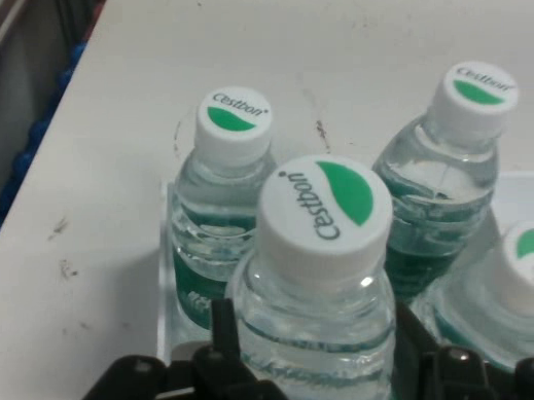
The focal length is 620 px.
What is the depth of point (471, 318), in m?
0.246
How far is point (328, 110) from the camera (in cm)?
52.4
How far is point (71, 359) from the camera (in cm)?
40.2
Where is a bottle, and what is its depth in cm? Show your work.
Pixel: (436, 168)
Endpoints: (393, 140), (486, 212)
Apparent size = sqrt((486 - 393)^2 + (212 - 140)^2) = 118 px
Physical size ≈ 5.7 cm
Distance = focal length * physical size / apparent size = 620 * 5.7 / 118 = 29.9 cm
